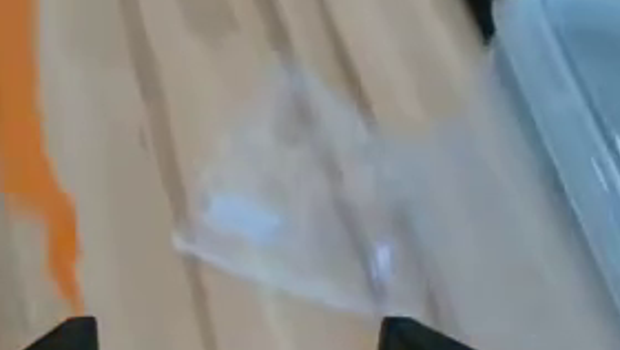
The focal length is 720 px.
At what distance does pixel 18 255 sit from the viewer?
369mm

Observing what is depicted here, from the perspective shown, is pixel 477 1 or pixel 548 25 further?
pixel 477 1

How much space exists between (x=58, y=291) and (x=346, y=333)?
172mm

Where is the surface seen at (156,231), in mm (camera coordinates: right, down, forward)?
(-91, 33, 414)

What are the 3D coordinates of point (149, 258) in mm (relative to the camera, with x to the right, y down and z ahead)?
(-92, 47, 404)

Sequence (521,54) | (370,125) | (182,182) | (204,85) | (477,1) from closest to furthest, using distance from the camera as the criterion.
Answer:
(521,54)
(182,182)
(204,85)
(370,125)
(477,1)

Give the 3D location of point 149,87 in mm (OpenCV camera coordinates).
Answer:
(-106, -58, 468)

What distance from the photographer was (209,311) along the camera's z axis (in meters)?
0.40

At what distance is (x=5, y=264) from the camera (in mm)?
363

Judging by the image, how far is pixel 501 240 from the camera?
0.53 metres

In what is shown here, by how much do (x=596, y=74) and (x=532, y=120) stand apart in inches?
1.63

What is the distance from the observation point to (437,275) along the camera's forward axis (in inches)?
19.29

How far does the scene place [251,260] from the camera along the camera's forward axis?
0.43 metres

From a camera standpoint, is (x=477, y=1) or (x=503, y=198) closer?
(x=503, y=198)

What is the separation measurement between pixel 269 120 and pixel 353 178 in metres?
0.07

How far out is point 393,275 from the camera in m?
0.47

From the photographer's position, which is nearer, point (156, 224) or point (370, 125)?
point (156, 224)

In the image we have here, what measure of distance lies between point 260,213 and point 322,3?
0.682 ft

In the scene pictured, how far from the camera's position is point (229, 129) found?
0.48m

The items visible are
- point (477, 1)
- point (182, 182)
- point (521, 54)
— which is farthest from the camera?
point (477, 1)

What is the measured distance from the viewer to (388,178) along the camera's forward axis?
0.52 metres

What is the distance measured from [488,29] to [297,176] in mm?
254

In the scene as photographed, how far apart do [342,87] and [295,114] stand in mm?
51
